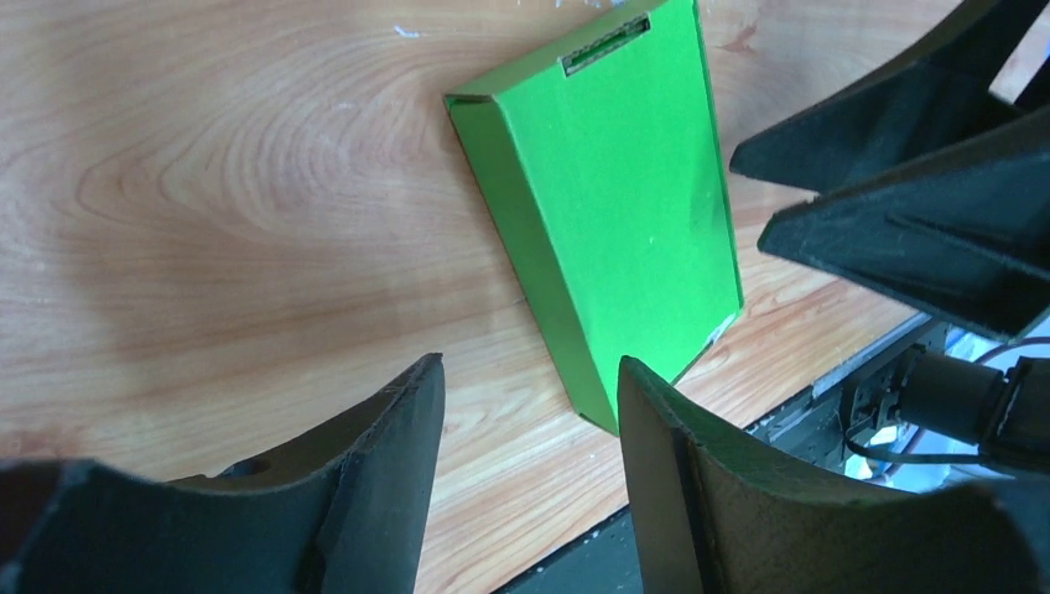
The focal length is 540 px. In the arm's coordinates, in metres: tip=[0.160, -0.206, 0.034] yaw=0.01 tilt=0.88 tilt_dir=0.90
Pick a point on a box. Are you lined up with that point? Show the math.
Box: pixel (585, 123)
Spot straight below the gripper: (471, 336)
Offset right in the image ≈ 0.020 m
Offset up in the image ≈ 0.066 m
Image right, in the arm's axes = (cos(yaw), sin(yaw)) = (cos(0.01), sin(0.01)) = (1.000, 0.010)
Image up, in the arm's axes = (-sin(yaw), cos(yaw)) = (-0.010, 1.000)
Move = offset right × image right + offset up × image up = 0.020 × (1.000, 0.010) + 0.066 × (-0.010, 1.000) = (0.019, 0.066) m
New position = tip + move = (0.160, -0.206) + (0.019, 0.066) = (0.179, -0.140) m
Length of the move = √(0.019² + 0.066²) = 0.069 m
Lined up (within 0.02 m)? 0.069 ≥ 0.02, so no
